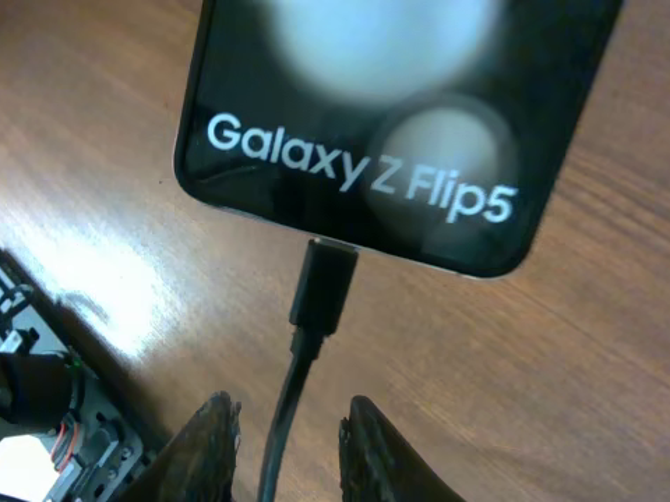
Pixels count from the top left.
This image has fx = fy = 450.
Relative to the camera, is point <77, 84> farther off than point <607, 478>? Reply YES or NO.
YES.
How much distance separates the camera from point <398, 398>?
Roughly 32 centimeters from the viewpoint.
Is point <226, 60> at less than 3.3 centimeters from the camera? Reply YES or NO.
NO.
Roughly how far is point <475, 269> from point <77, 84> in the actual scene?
I get 55 centimeters.
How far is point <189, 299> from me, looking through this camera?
It's about 38 centimeters away.
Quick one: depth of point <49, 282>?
43 centimeters, roughly.
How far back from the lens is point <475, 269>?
Estimated at 9 centimeters.
